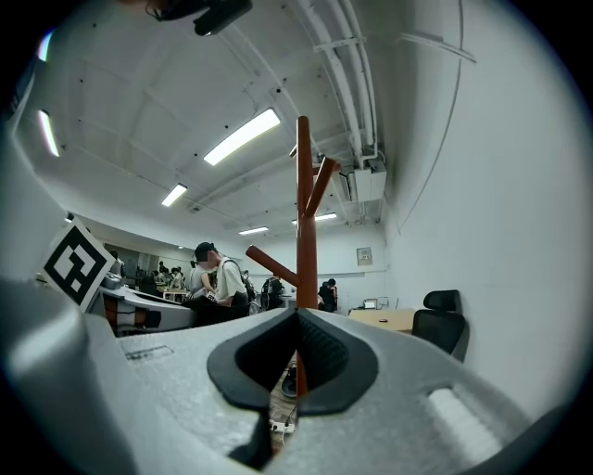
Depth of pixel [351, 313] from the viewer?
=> 6.4 ft.
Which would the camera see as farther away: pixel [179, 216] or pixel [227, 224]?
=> Pixel [227, 224].
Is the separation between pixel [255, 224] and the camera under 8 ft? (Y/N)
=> N.
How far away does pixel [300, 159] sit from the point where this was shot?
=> 0.8 ft.
